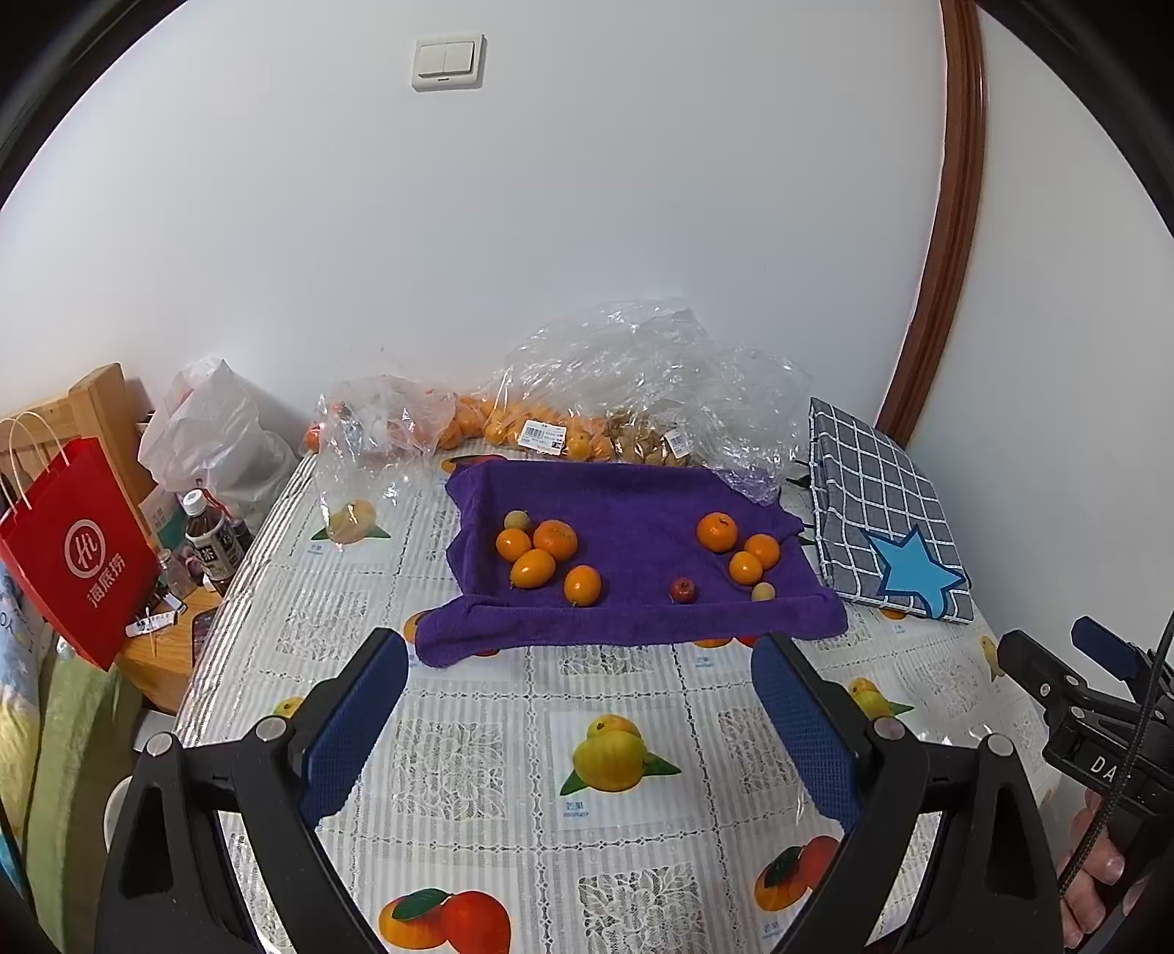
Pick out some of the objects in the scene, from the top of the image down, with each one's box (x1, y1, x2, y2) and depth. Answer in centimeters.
clear plastic bag: [484, 301, 810, 503]; 57.8 cm
white plastic bag: [139, 358, 296, 532]; 44.0 cm
clear plastic bag: [315, 376, 459, 545]; 47.9 cm
gray checkered cloth: [810, 398, 974, 622]; 53.6 cm
purple towel: [415, 460, 847, 666]; 48.6 cm
plastic bottle: [182, 489, 244, 595]; 41.5 cm
orange fruit: [696, 512, 738, 553]; 44.8 cm
orange fruit: [533, 520, 577, 562]; 41.6 cm
blue star: [864, 525, 966, 619]; 44.4 cm
orange fruit: [495, 528, 532, 564]; 41.0 cm
orange fruit: [743, 534, 781, 571]; 44.0 cm
orange fruit: [509, 549, 556, 589]; 39.2 cm
orange fruit: [729, 550, 763, 586]; 42.0 cm
orange fruit: [564, 564, 602, 606]; 38.2 cm
red fruit: [670, 577, 697, 603]; 39.7 cm

